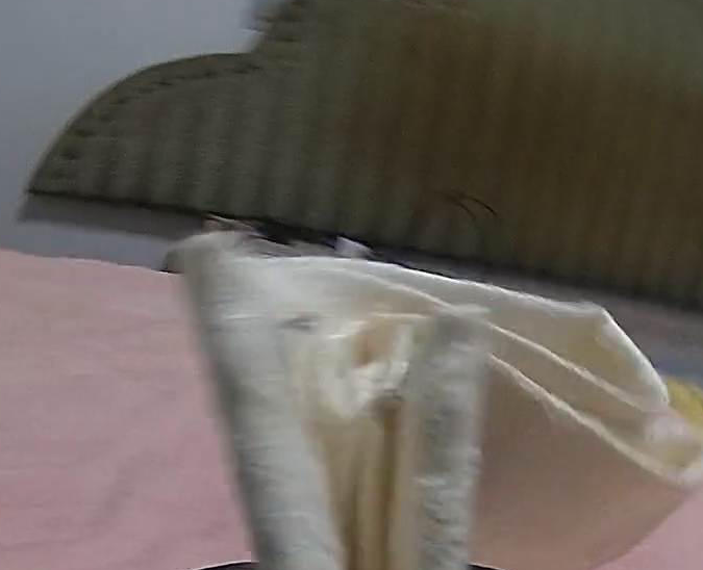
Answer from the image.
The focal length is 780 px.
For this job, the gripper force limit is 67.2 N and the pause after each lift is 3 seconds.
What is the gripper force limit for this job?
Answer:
The gripper force limit is 67.2 N.
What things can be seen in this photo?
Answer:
A ribbed olive-brown headboard, a pink bed sheet, a cream-colored cloth, two pale gripper fingers and a bit of something yellow are in view.
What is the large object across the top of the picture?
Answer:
It is an olive-brown headboard with vertical ribs and a curved edge.
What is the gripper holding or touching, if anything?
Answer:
A cream-colored cloth
Compute the norm of the vector from the point at (108, 6) to the olive padded headboard @ (508, 121). Report lengths in m. Just the number.
Answer:
0.84
